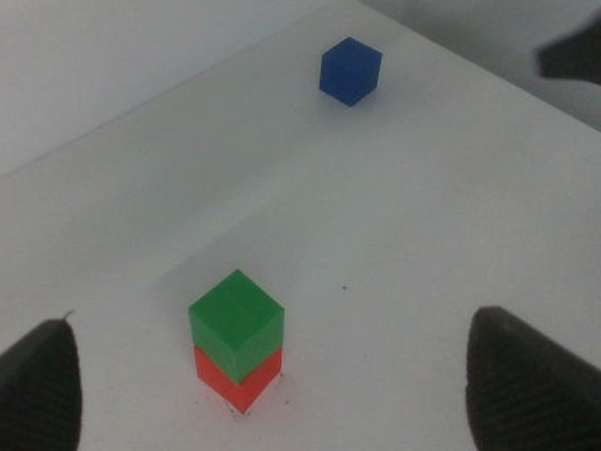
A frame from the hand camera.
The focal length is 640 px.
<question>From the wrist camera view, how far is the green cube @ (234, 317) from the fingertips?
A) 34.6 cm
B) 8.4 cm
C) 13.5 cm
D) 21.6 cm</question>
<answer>A) 34.6 cm</answer>
